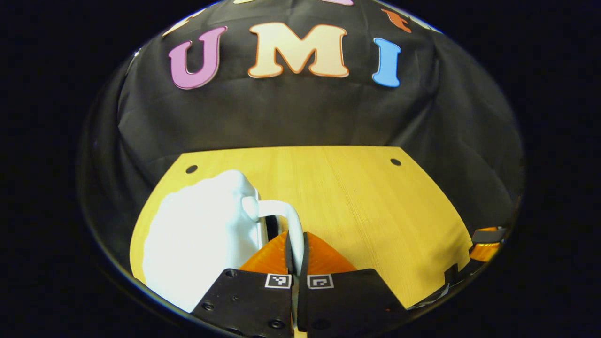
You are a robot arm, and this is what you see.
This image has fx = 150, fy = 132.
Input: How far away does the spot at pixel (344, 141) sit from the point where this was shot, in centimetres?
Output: Approximately 69.8 cm.
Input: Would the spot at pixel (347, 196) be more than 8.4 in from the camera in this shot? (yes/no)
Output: Yes.
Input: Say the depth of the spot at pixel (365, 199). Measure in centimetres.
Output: Around 41.8 cm.
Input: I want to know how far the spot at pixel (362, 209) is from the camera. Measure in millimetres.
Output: It's about 387 mm away.
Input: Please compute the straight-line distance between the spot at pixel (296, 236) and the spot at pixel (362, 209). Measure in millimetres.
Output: approx 329 mm
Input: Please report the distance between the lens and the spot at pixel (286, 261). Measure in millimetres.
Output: I'd estimate 84 mm.
